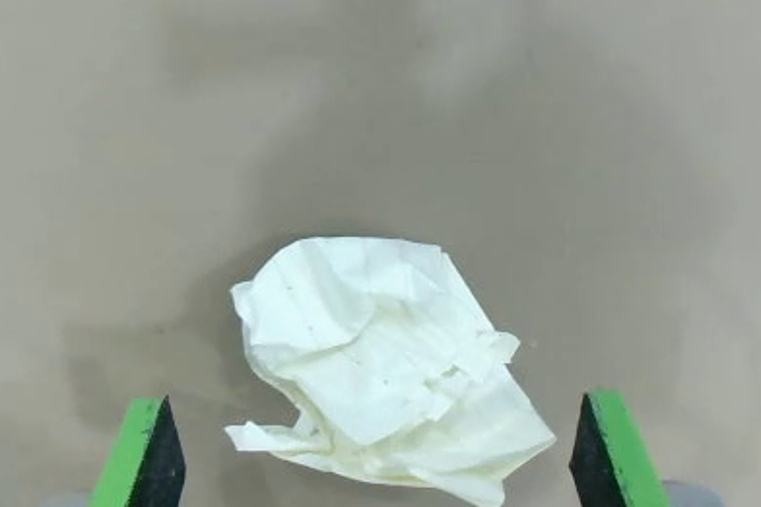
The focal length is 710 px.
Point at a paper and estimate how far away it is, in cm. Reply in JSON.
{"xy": [365, 331], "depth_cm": 13.4}
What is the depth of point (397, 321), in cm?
13.5
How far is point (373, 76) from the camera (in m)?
0.15
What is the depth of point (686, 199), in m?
0.16
